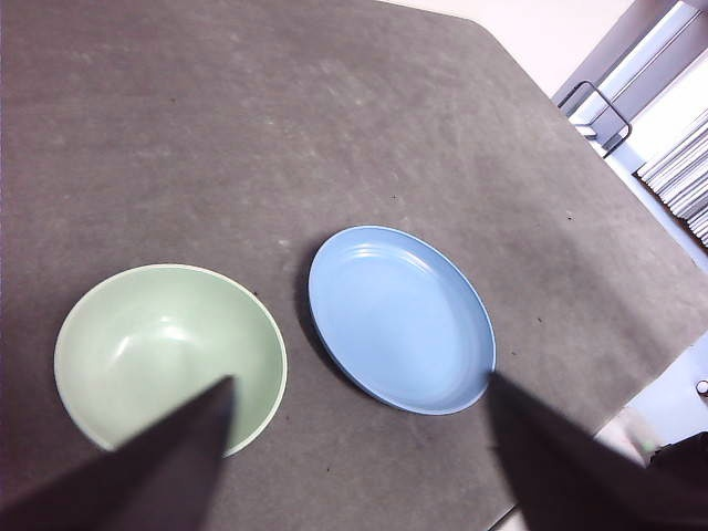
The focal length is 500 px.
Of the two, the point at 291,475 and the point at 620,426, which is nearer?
the point at 291,475

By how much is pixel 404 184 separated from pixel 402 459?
0.35 meters

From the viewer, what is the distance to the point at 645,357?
65.6 centimetres

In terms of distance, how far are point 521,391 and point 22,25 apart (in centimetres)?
58.1

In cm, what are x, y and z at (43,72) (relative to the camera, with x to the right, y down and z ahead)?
(-29.3, -17.8, 46.2)

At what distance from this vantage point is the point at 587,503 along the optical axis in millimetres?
76

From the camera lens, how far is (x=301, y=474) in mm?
358

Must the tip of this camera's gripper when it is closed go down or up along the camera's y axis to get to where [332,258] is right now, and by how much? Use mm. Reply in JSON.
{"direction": "up", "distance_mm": 37}

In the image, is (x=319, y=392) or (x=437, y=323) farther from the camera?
(x=437, y=323)

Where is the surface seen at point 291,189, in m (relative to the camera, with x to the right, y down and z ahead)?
(-0.075, -0.080, 0.528)

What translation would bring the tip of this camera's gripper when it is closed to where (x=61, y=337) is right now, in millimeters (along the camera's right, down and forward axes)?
(-172, 11, 163)

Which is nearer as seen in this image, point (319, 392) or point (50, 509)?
point (50, 509)

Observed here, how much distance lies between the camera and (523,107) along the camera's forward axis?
969 mm

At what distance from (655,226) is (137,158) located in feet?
2.90

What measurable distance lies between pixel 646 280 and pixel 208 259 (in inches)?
26.65

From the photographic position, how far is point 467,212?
66.4 cm

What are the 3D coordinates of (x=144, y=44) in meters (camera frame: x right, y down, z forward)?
(-0.239, -0.242, 0.553)

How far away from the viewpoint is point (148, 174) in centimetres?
45.1

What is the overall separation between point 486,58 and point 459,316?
2.351ft

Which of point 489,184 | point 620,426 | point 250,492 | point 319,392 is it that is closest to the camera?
point 250,492

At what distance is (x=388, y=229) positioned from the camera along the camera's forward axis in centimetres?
52.0

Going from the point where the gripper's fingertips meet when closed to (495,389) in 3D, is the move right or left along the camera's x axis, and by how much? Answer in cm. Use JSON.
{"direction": "right", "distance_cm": 2.9}

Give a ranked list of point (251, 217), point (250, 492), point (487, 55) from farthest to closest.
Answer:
point (487, 55) > point (251, 217) > point (250, 492)

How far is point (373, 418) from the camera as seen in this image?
0.41 m

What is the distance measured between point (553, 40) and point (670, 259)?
0.78 metres

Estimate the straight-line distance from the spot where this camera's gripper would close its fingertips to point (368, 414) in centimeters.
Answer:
30.3

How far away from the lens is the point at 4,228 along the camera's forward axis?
1.189ft
